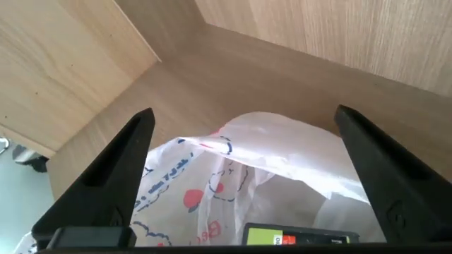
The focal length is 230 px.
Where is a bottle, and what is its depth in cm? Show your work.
Position in the image: (300, 235)
Edge pixels: (243, 234), (357, 234)
Apparent span = 357 - 243 = 114 px
Real span ≈ 9.6 cm
Depth = focal length · real span / apparent span = 230 · 9.6 / 114 = 19.4 cm
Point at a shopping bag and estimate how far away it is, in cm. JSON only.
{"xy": [211, 176], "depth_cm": 27.5}
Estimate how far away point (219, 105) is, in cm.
38.0
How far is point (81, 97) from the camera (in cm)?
48.1
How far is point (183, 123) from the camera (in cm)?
38.4
